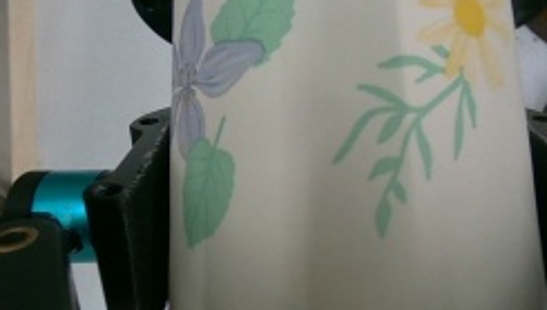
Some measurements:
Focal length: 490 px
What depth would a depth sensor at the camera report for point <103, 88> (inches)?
8.1 inches

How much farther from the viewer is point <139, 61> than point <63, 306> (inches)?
6.0 inches

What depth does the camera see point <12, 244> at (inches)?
2.6 inches

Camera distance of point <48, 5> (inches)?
8.3 inches

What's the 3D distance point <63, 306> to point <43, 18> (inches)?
7.4 inches

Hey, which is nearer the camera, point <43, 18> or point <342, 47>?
Point <342, 47>

